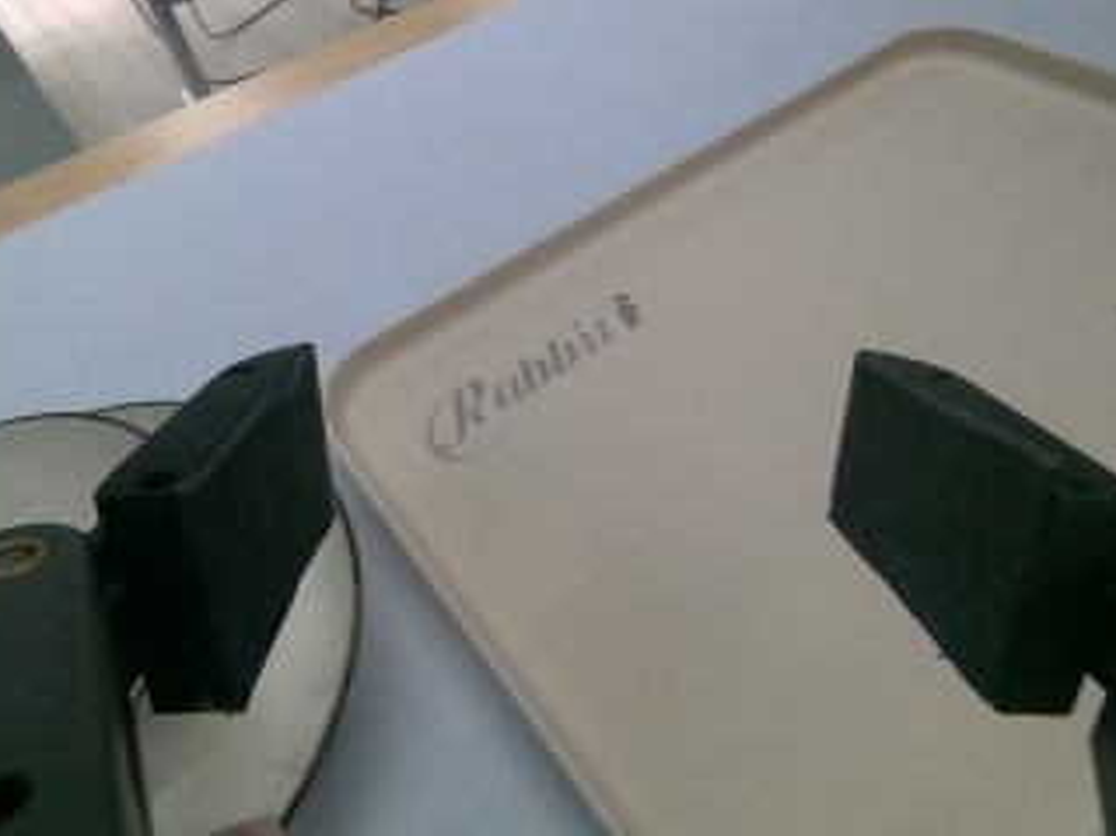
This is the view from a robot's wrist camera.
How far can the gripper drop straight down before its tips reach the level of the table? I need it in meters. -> 0.137 metres.
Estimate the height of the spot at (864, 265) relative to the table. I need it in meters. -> 0.000 metres.
